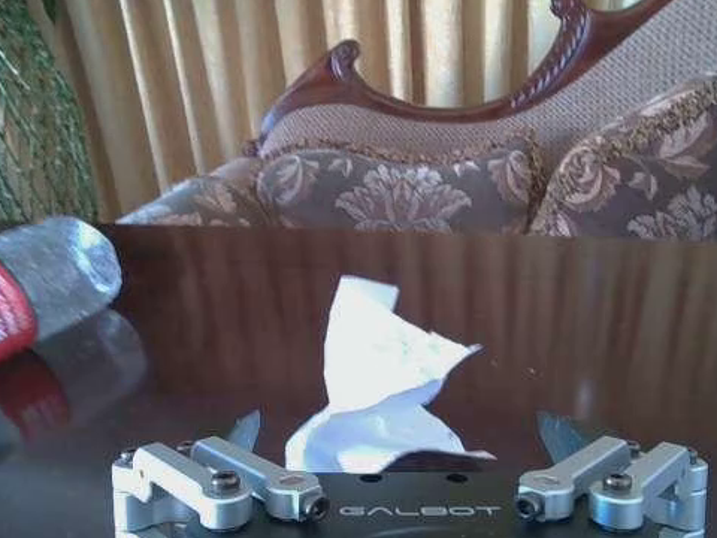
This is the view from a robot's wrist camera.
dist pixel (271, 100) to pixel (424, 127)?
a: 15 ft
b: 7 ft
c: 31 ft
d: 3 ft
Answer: d
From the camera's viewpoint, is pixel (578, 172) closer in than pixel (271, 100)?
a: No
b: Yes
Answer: b
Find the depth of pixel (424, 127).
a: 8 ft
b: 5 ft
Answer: b
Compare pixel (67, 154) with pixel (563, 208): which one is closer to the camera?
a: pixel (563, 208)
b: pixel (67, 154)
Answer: a
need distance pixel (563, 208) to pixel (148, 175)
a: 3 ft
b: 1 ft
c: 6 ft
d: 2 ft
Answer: c
